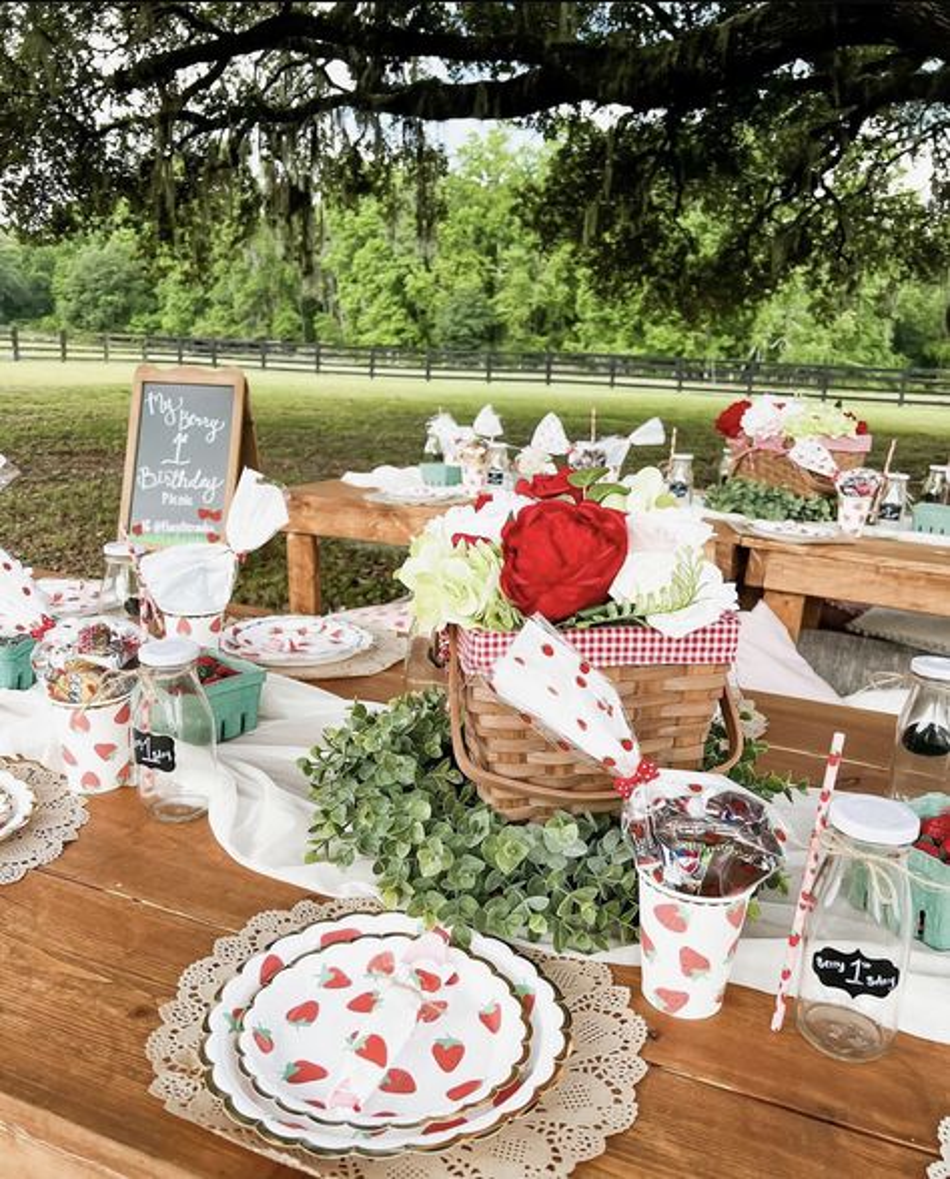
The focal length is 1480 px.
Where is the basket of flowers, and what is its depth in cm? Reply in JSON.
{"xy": [596, 606], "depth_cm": 115.9}
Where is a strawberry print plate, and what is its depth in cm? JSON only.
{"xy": [379, 1137], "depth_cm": 93.6}
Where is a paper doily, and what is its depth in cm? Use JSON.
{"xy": [492, 1157], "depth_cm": 93.1}
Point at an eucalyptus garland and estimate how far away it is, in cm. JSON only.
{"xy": [469, 839], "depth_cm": 115.9}
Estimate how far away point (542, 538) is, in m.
1.130
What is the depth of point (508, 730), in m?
1.149
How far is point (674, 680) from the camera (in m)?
1.166
